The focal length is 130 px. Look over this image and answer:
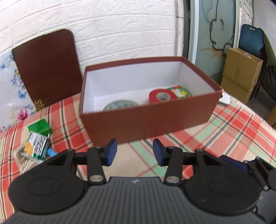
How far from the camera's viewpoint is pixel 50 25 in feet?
0.889

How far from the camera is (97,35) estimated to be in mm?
381

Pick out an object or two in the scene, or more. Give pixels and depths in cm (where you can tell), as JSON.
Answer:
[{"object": "green-and-white packet", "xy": [35, 144], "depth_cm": 21.1}, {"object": "brown box", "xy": [148, 120], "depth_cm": 22.1}, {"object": "pale tape roll", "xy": [120, 105]}, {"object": "green block", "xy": [40, 127], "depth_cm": 26.9}, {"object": "brown board", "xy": [46, 68], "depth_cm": 32.4}, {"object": "red tape roll", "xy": [162, 96], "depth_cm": 31.3}]

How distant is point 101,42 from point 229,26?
1136mm

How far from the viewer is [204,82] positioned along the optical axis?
278 millimetres

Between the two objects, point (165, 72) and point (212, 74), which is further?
point (212, 74)

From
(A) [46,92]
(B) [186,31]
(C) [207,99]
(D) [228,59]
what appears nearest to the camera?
(C) [207,99]

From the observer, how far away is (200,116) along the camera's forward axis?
0.260 metres

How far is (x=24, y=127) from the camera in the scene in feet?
0.977

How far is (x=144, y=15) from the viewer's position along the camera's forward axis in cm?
41.4

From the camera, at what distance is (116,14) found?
364mm

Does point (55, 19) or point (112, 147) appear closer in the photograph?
point (112, 147)

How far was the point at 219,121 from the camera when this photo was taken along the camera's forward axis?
0.287m

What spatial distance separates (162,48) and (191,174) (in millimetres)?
549

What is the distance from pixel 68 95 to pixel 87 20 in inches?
10.79

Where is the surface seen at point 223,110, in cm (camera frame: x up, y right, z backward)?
(0.4, 26.4, -31.4)

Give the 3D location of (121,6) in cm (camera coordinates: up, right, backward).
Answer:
(38.3, -4.7, -35.2)

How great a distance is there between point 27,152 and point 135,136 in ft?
0.813
